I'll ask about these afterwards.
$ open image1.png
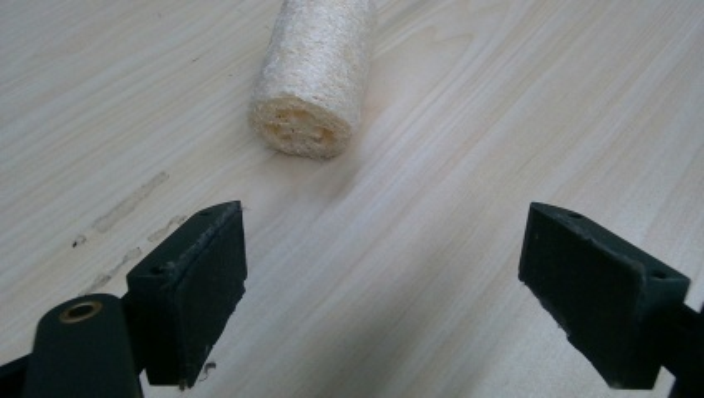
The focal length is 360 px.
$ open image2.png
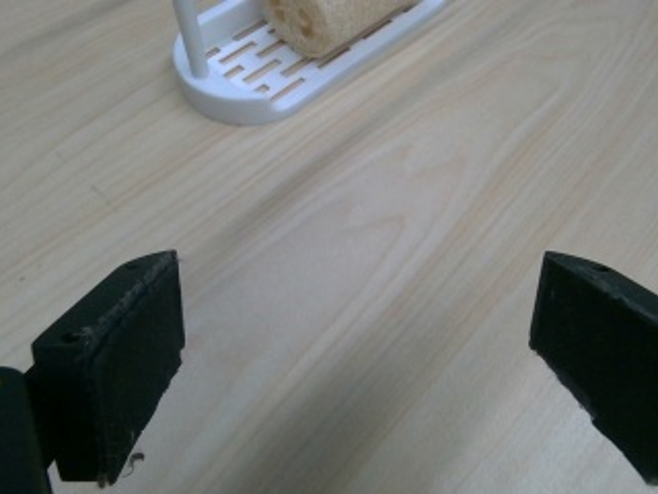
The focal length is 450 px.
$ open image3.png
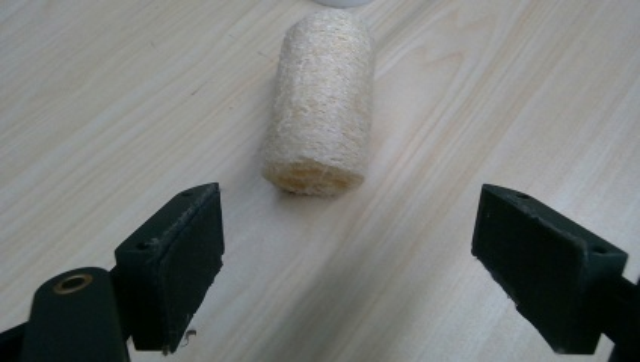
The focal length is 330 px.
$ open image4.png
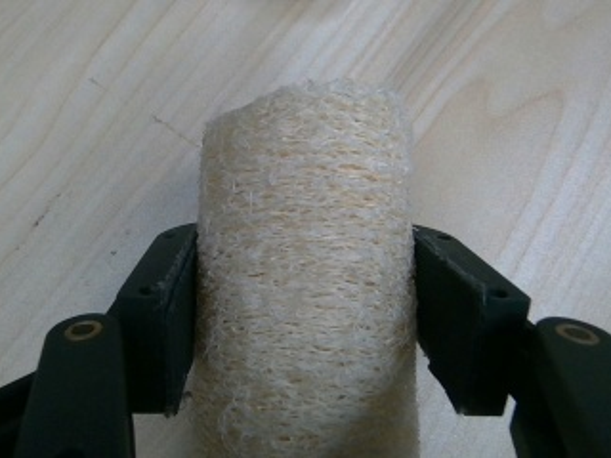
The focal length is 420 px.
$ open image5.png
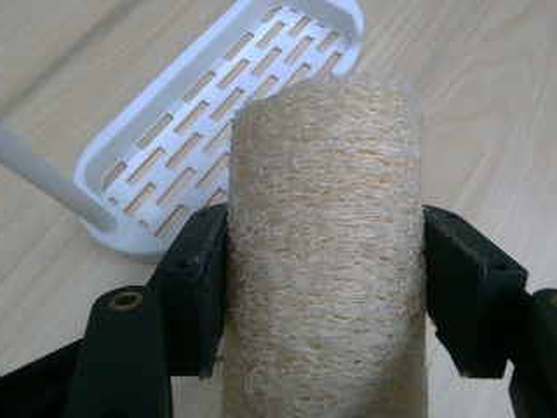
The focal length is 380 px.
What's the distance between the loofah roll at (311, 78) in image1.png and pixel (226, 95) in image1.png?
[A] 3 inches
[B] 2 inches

[A] 3 inches

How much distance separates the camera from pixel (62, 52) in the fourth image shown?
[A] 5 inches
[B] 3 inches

[A] 5 inches

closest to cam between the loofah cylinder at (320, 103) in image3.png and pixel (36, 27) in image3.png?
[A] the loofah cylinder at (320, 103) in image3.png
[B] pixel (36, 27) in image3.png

[A] the loofah cylinder at (320, 103) in image3.png

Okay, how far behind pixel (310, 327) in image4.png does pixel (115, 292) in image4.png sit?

2 inches

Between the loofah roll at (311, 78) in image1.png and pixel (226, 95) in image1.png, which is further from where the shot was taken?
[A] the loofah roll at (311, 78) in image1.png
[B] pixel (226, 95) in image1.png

[B] pixel (226, 95) in image1.png

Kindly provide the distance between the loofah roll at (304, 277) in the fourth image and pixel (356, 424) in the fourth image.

1 inch

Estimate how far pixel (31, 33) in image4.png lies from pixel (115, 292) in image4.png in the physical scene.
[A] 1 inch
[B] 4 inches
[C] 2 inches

[B] 4 inches

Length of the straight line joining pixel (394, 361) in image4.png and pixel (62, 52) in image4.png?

6 inches

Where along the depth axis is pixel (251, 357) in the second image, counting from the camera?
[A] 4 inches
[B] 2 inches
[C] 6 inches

[C] 6 inches

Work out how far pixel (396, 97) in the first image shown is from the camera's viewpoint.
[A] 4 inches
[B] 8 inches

[B] 8 inches

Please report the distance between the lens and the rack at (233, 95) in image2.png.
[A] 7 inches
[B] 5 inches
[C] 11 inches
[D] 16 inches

[A] 7 inches

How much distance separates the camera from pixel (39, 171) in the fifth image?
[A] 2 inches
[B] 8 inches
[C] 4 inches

[C] 4 inches

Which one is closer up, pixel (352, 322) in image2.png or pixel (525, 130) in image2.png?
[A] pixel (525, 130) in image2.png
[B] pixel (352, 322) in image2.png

[B] pixel (352, 322) in image2.png

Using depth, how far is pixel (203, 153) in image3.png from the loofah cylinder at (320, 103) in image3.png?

3 inches

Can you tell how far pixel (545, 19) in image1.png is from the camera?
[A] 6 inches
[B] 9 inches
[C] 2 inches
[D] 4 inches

[B] 9 inches

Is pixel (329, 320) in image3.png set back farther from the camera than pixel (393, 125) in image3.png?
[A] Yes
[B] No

[B] No

